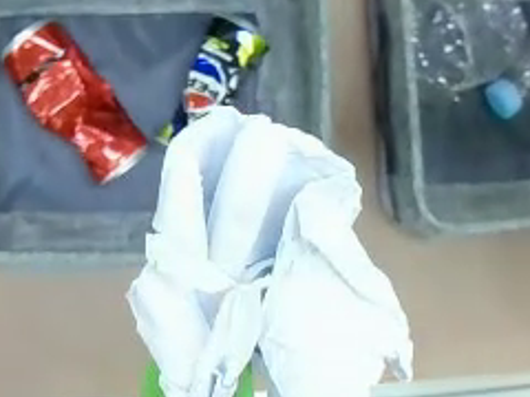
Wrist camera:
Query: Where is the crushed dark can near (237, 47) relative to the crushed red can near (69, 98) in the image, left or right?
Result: right
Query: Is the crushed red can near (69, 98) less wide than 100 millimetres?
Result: yes
